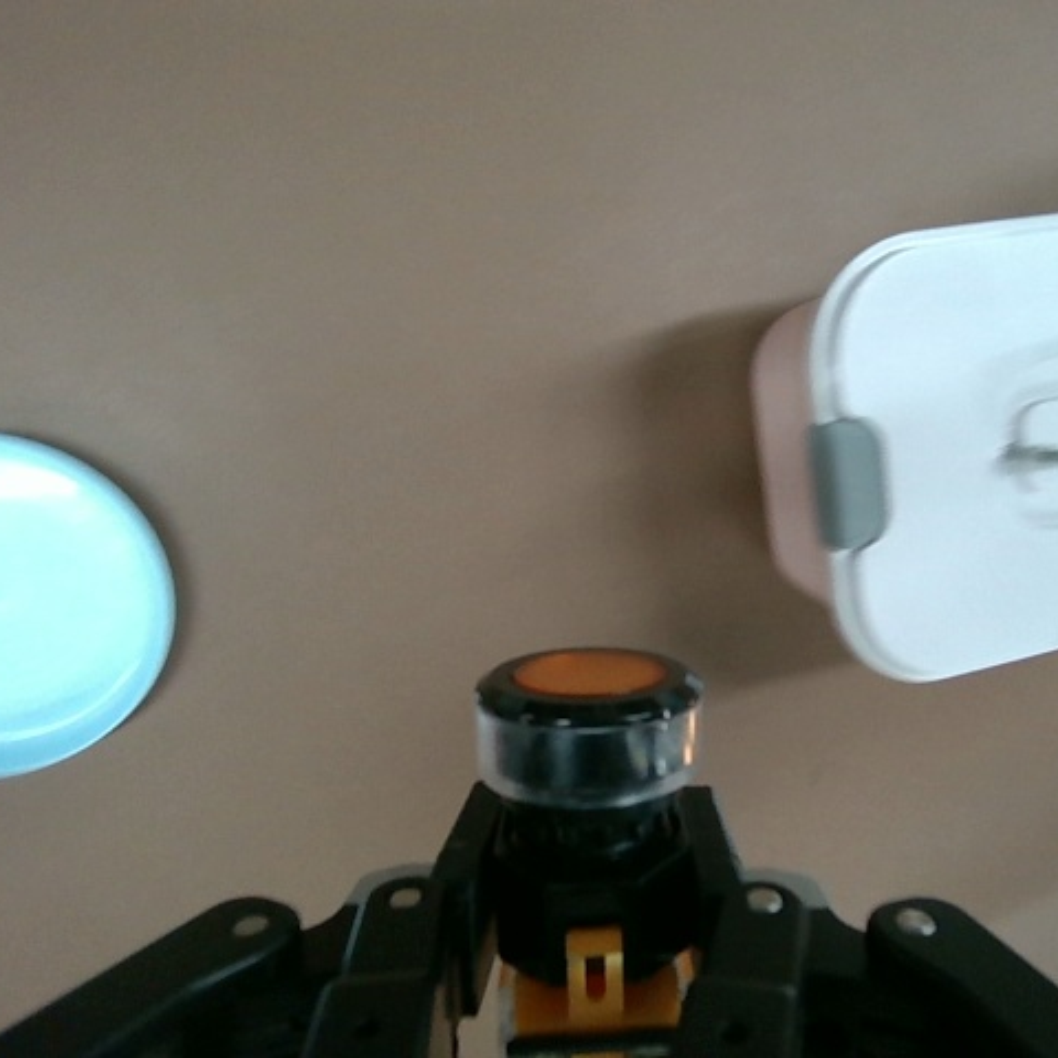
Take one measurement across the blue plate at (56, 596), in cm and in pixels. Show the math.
Actual size ≈ 17.3 cm
Edge pixels: (55, 450), (55, 761)
Apparent size = 761 - 450 = 311 px
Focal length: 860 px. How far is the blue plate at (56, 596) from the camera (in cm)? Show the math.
Distance from the camera = focal length · actual size / apparent size = 860 · 17.3 / 311 = 47.8 cm
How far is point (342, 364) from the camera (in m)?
0.498
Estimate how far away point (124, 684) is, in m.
0.481
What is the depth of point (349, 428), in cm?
50.5
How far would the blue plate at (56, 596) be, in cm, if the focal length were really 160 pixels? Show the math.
Distance from the camera = focal length · actual size / apparent size = 160 · 17.3 / 311 = 8.9 cm
